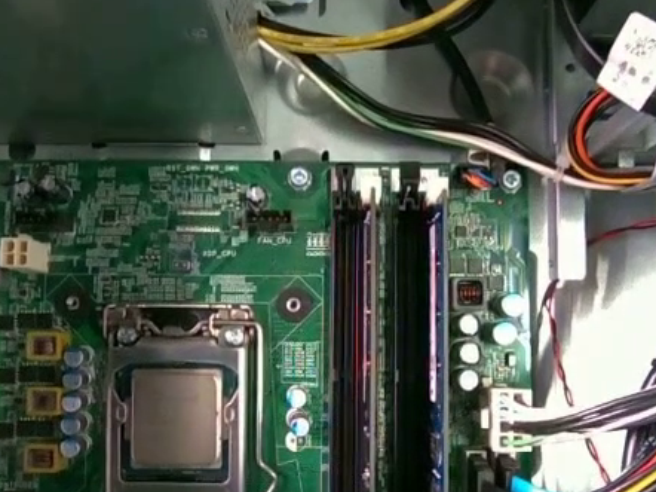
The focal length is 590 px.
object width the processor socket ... 1.2 inches
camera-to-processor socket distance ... 7.6 inches
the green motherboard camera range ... 7.9 inches
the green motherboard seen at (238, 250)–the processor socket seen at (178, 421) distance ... 2.4 inches
